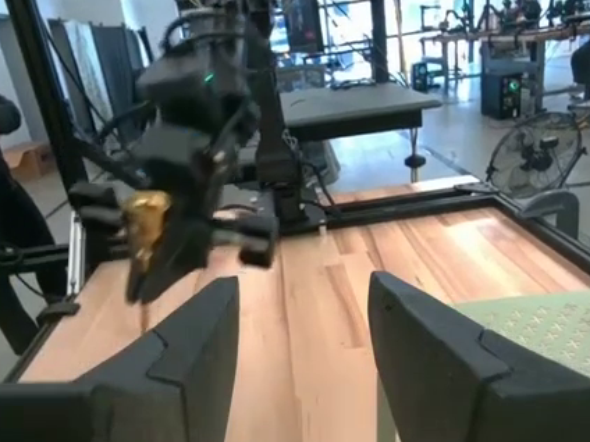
i need the depth for the spot at pixel column 514, row 159
(in m)
I'd say 2.599 m.
How far off is the spot at pixel column 569, row 242 from the spot at pixel column 589, row 178, in m?
2.815 m
Not the pixel distance, the real one: how far is the spot at pixel column 198, row 64 from the spot at pixel column 145, row 353, in m?
0.359 m
